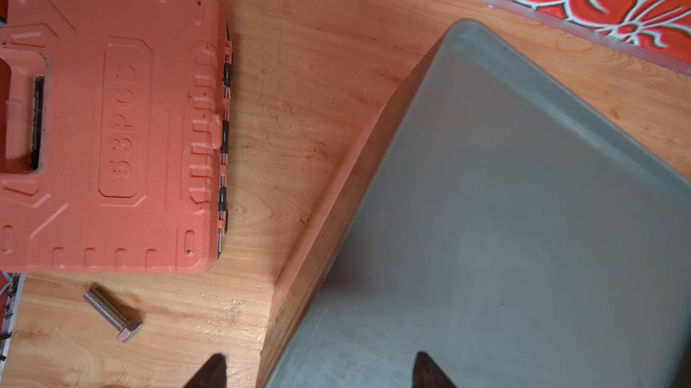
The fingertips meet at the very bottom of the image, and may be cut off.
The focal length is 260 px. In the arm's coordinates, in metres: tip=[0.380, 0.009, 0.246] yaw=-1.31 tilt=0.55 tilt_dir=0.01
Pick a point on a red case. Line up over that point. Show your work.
Red case: pixel (109, 191)
Where the gripper would land: (311, 344)
Gap right in the picture ≈ -0.171 m
Gap up in the picture ≈ 0.084 m
Picture right, in the arm's axes = (cos(yaw), sin(yaw)) = (cos(-1.31), sin(-1.31)) = (0.258, -0.966)
Picture up, in the arm's axes = (-sin(yaw), cos(yaw)) = (0.966, 0.258)
Move = gap right × picture right + gap up × picture up = -0.171 × (0.258, -0.966) + 0.084 × (0.966, 0.258) = (0.037, 0.187) m
Goal = tip + move = (0.380, 0.009) + (0.037, 0.187) = (0.417, 0.196) m
Distance to move = √(0.037² + 0.187²) = 0.191 m
Lined up already (within 0.02 m)? 0.191 ≥ 0.02, so no
